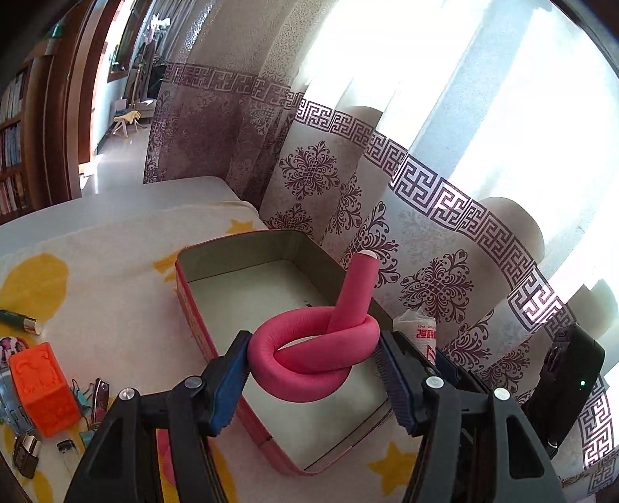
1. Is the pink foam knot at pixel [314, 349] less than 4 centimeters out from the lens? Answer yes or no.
no
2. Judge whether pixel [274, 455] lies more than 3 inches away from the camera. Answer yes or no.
yes
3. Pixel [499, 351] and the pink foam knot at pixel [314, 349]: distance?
About 23.0 centimeters.
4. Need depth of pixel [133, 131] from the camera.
Estimated at 233.0 centimeters.
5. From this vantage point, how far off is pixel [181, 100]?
It's 35.8 centimeters away.
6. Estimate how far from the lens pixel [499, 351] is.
Close to 18.3 centimeters.
